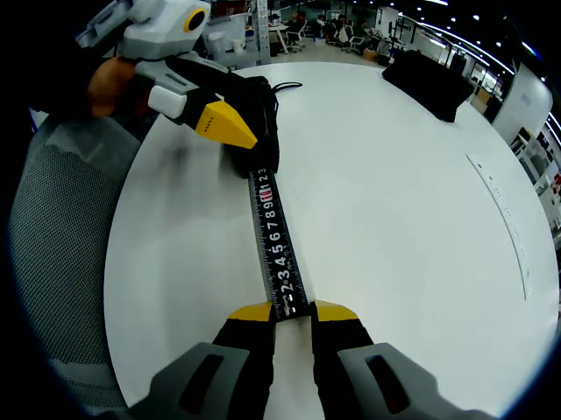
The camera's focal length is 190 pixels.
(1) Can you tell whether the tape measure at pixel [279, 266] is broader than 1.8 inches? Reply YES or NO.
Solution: NO
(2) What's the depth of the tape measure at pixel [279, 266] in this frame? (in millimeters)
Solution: Roughly 124 millimeters from the viewpoint.
